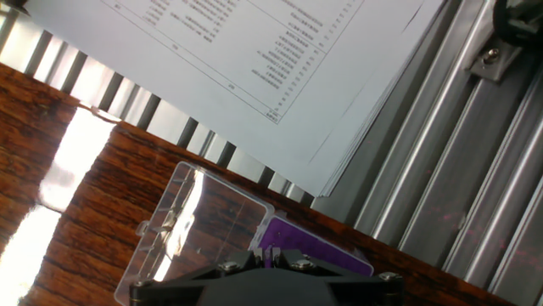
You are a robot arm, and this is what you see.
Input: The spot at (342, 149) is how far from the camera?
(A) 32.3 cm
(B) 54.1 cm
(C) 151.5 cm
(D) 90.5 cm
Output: A
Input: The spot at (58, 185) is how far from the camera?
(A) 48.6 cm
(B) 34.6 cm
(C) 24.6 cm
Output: B
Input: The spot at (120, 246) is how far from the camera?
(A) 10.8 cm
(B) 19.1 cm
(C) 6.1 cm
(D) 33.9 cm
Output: D
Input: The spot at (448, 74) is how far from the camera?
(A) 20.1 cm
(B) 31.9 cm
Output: B
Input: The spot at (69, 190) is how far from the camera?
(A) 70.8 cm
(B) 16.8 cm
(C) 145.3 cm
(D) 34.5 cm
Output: D
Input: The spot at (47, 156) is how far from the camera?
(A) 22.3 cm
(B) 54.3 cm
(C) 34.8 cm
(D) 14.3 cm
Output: C
